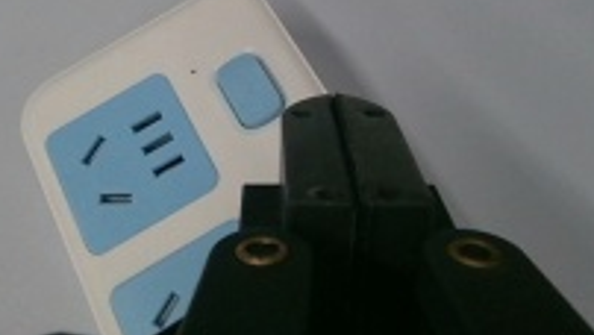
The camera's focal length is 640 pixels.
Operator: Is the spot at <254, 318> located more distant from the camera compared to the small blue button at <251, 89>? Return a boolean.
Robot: False
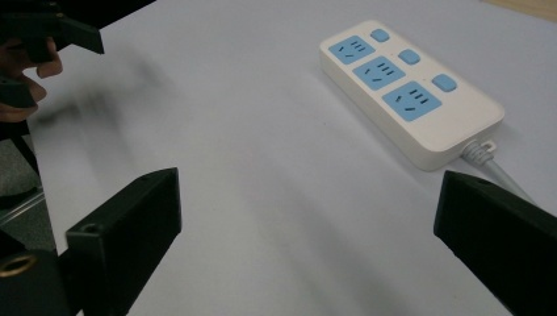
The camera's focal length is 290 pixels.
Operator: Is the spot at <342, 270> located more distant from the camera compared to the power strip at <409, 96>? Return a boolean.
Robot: False
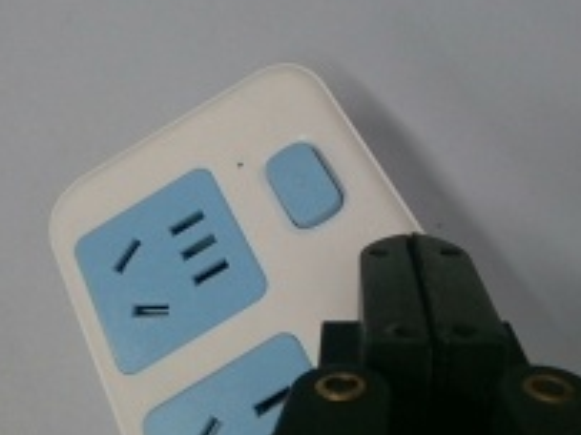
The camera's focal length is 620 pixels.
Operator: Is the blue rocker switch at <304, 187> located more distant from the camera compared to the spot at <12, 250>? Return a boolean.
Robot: False
